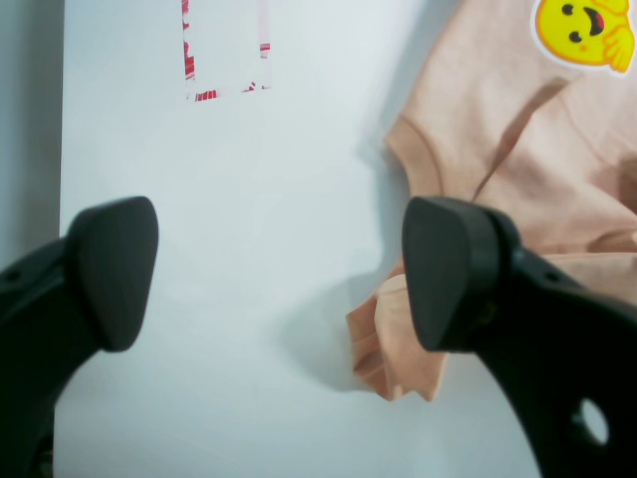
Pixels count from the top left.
**Question:** How far is the T-shirt at (555,166) from me, looking through this camera? A rough figure will do.
**Answer:** 260 millimeters.

**Question:** What distance separates pixel (176,318) from the camera? A rough figure will do.
**Answer:** 301 millimeters.

**Question:** How far away from the viewer does pixel (281,190) sit? A rough figure will do.
**Answer:** 302 millimeters.

**Question:** At what distance from the camera does pixel (36,171) appear? A rough figure will do.
**Answer:** 470 millimeters.

**Question:** If I'm looking through this camera, how far away is pixel (317,156)? A rough figure will do.
**Answer:** 301 millimeters.

